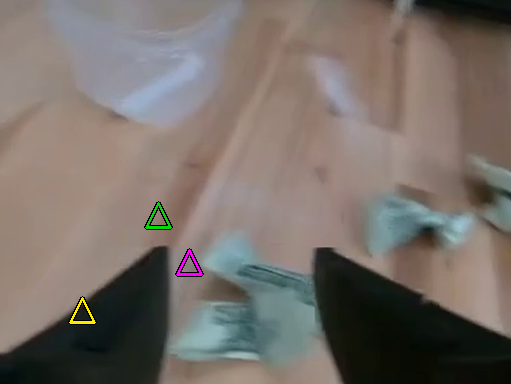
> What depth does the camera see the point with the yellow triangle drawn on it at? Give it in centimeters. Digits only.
6.9
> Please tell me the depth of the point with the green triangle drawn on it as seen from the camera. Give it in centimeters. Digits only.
18.5
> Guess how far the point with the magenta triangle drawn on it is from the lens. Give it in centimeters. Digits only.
17.2
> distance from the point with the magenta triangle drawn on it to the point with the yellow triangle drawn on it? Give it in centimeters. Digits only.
10.4
